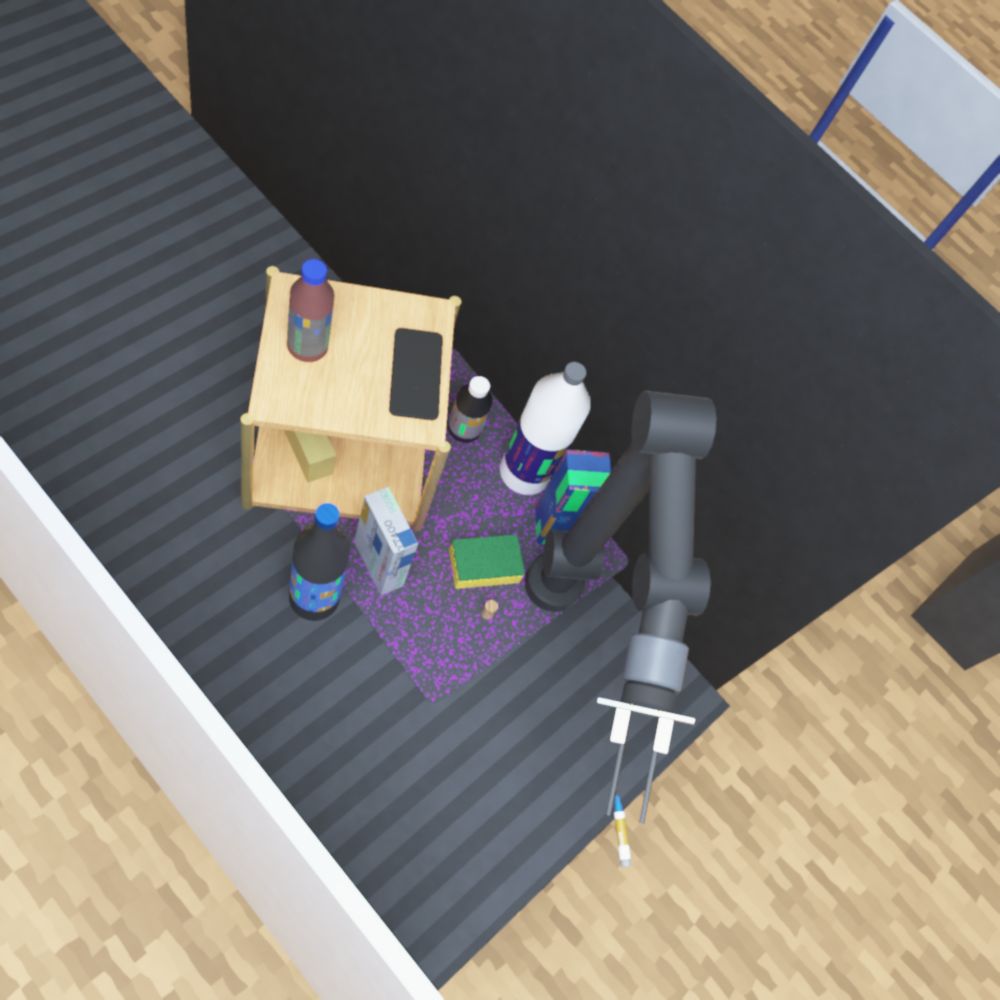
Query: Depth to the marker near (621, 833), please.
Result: 1.3 m
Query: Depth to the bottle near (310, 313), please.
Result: 1.4 m
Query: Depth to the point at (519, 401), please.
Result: 2.4 m
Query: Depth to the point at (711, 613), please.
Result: 2.3 m
